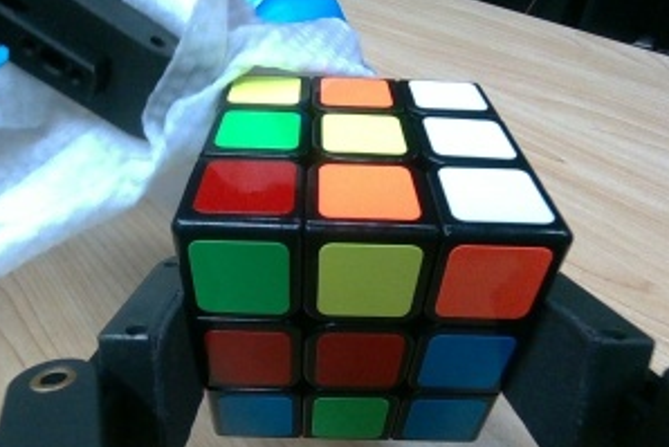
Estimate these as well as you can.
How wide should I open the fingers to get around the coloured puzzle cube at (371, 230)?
5.6cm
